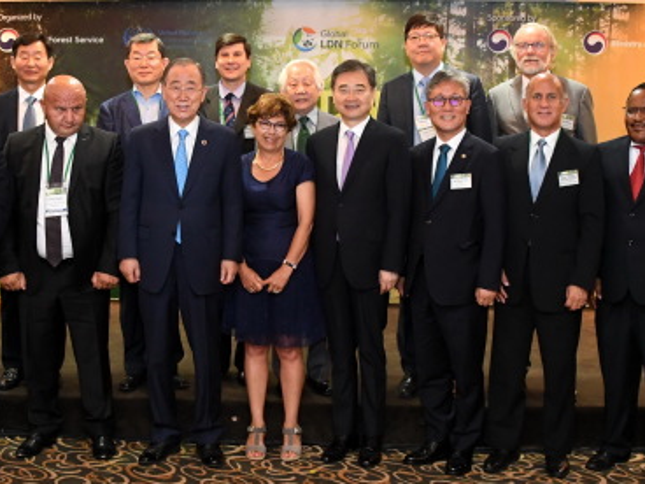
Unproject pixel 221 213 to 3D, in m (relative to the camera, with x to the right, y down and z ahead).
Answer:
(-0.41, -0.12, 4.09)

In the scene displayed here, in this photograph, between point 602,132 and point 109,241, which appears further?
point 602,132

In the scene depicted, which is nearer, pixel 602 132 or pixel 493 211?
pixel 493 211

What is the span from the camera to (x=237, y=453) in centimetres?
445

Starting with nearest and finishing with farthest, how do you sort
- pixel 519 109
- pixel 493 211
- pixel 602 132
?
pixel 493 211 → pixel 519 109 → pixel 602 132

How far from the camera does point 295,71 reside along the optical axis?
4.58 m

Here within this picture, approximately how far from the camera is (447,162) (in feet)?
13.3

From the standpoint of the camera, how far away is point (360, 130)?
410 centimetres

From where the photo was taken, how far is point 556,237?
398 cm

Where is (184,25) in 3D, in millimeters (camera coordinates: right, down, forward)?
(-1056, -1661, 7704)

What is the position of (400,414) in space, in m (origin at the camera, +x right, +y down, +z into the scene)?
(0.36, 0.79, 4.60)

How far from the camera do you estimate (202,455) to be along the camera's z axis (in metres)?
4.26

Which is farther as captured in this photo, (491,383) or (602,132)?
(602,132)

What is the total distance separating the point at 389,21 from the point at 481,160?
13.1ft

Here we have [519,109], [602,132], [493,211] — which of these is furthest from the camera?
[602,132]

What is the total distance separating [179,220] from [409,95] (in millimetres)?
1380

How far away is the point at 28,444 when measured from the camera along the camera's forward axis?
4.32 meters

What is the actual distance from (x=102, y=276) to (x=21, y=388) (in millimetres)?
941

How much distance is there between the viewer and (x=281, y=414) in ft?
15.1

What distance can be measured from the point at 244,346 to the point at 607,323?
1.62m

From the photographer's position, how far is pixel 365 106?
4.09m

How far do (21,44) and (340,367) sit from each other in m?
2.16

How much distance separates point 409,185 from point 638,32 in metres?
4.35
